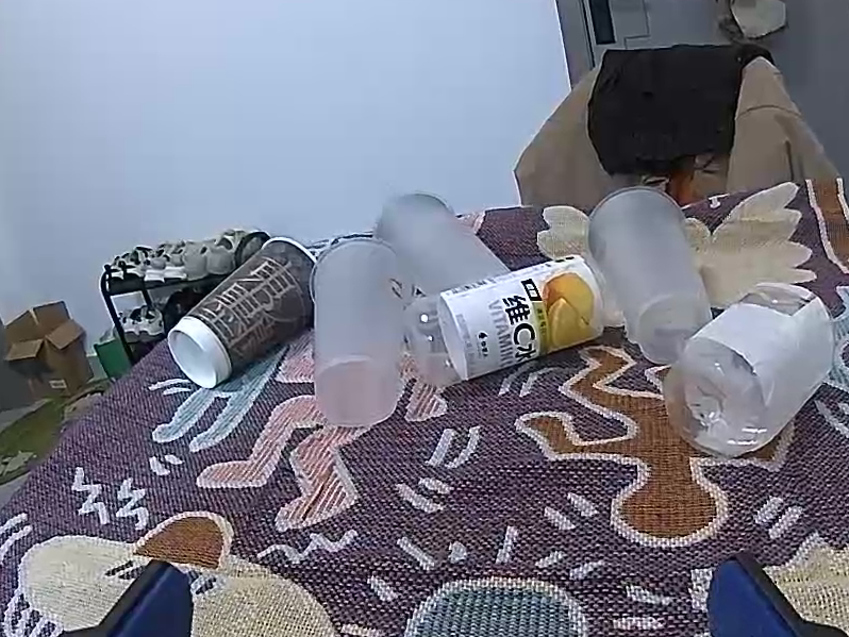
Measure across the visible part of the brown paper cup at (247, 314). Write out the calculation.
Actual span ≈ 7.4 cm
Opposite edges: (220, 284), (277, 347)
Apparent span = √((277 − 220)² + (347 − 284)²) = 85 px
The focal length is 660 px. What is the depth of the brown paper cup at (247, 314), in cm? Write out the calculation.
Depth = focal length × actual span ÷ apparent span = 660 × 7.4 ÷ 85 = 57.5 cm
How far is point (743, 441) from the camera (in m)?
0.316
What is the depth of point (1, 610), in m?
0.310
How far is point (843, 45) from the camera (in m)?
1.426
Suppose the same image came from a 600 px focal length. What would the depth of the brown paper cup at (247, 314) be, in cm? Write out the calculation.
Depth = focal length × actual span ÷ apparent span = 600 × 7.4 ÷ 85 = 52.2 cm
